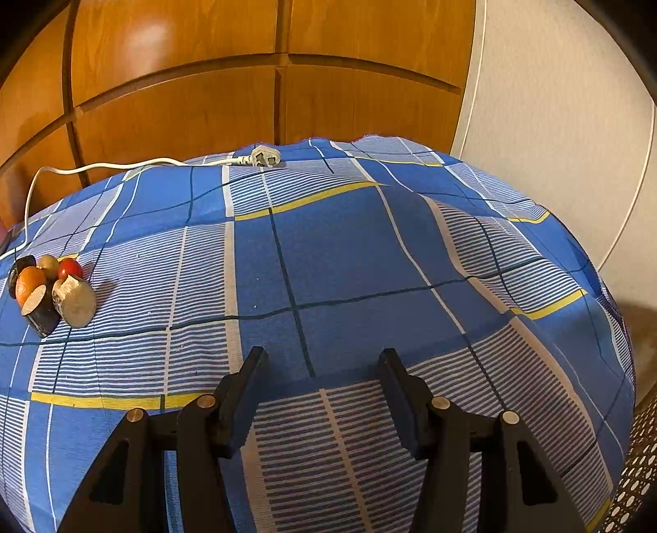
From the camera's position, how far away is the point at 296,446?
90 millimetres

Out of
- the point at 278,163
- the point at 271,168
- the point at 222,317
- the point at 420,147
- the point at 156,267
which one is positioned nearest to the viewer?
the point at 222,317

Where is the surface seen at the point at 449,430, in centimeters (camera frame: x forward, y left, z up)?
(5.8, -3.7, -4.3)

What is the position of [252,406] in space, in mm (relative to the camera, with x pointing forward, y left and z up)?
(85, 26, -46)

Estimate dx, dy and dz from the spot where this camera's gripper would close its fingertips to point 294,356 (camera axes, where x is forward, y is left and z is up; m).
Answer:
(-0.006, 0.016, 0.000)

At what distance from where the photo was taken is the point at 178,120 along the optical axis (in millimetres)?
290

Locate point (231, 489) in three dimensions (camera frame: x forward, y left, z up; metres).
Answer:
(0.072, 0.037, -0.082)

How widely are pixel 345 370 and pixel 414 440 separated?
60mm

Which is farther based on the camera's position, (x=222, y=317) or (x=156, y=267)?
(x=156, y=267)

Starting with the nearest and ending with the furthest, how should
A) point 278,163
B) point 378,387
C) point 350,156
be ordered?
point 378,387 < point 278,163 < point 350,156

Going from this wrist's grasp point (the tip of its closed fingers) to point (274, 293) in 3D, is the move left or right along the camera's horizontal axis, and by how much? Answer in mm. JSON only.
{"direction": "left", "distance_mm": 31}

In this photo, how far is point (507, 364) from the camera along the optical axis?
0.388 feet

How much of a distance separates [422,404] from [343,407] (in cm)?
4.3

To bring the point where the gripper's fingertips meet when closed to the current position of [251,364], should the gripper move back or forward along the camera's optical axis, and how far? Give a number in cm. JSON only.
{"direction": "back", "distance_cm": 3.2}

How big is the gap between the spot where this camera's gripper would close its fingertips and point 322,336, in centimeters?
1.0

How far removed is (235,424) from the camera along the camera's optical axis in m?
0.07

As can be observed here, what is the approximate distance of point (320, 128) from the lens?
382mm

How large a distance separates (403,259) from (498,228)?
0.344ft

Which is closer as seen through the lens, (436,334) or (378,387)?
(378,387)

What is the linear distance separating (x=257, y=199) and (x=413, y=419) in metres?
0.21

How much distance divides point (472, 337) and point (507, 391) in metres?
0.04

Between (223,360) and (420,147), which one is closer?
(223,360)

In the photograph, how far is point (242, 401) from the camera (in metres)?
0.08

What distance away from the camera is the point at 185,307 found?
139mm

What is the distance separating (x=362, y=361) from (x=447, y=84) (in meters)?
0.57

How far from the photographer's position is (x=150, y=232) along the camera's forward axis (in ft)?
0.63

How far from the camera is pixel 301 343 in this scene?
12.9 centimetres
